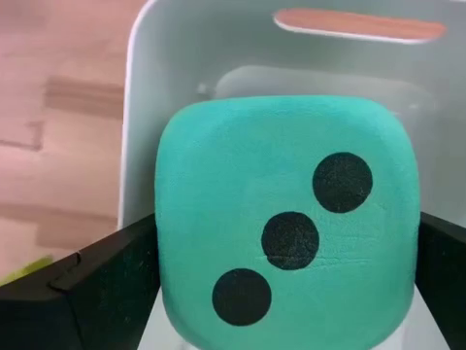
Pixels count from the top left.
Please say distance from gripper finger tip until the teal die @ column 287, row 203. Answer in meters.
0.021 m
